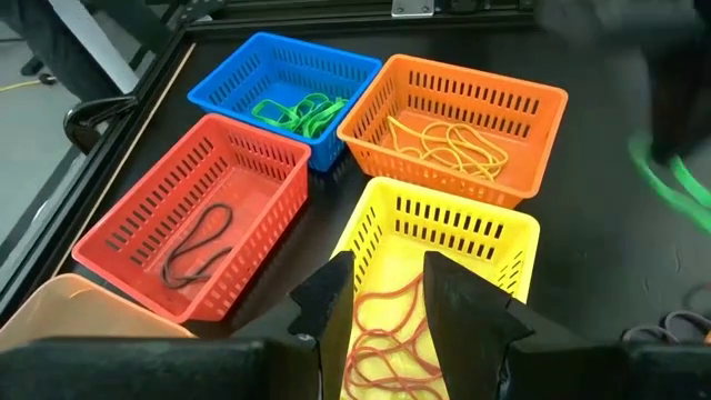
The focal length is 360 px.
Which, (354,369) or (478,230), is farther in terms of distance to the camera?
(478,230)

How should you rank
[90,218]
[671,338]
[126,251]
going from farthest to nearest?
[90,218]
[126,251]
[671,338]

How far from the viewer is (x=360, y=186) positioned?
32.3 cm

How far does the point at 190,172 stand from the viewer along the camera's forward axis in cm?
31.3

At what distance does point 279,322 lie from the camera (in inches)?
2.45

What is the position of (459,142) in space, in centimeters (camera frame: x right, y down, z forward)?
(9.2, -5.6, 32.8)

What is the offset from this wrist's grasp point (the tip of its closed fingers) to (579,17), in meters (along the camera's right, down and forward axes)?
(0.080, -0.095, 0.035)

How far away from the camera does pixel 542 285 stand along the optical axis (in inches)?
10.05

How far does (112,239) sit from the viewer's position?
0.885ft

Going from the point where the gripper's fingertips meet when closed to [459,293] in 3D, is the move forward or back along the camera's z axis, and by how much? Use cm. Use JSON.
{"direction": "back", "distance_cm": 3.2}

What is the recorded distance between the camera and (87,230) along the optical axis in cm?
33.5

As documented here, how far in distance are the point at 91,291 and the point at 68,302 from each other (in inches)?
0.70

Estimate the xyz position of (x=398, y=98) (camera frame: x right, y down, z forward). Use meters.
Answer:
(0.039, -0.103, 0.352)

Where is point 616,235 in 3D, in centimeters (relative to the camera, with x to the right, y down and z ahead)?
(19.4, 2.3, 26.8)

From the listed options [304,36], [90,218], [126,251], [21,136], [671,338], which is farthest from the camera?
[21,136]

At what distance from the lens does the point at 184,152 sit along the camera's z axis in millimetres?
304

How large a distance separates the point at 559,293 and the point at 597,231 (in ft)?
0.205

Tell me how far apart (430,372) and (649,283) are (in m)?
0.165

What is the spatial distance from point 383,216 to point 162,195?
0.603ft

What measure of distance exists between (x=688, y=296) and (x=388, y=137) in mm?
253

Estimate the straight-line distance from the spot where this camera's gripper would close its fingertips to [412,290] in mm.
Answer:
160

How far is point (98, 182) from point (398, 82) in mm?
315

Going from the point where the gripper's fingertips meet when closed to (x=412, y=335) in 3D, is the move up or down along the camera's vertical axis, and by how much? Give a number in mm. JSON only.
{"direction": "down", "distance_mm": 70}

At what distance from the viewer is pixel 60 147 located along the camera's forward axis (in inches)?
65.50

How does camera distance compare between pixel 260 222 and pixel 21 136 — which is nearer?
pixel 260 222

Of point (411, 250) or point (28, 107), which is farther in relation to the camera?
point (28, 107)

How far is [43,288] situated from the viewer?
225 millimetres
